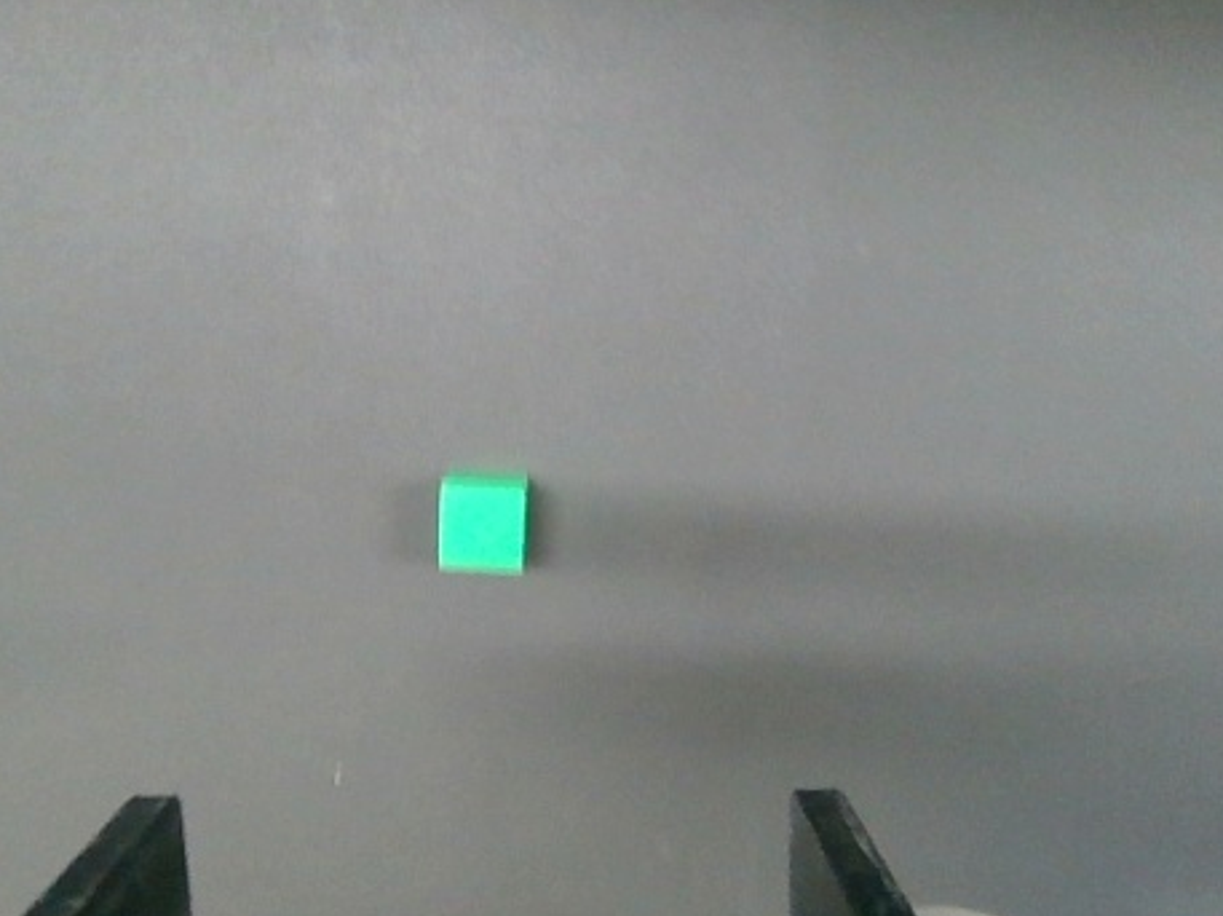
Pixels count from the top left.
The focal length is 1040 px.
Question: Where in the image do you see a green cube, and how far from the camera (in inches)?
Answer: (483, 523), 17 inches

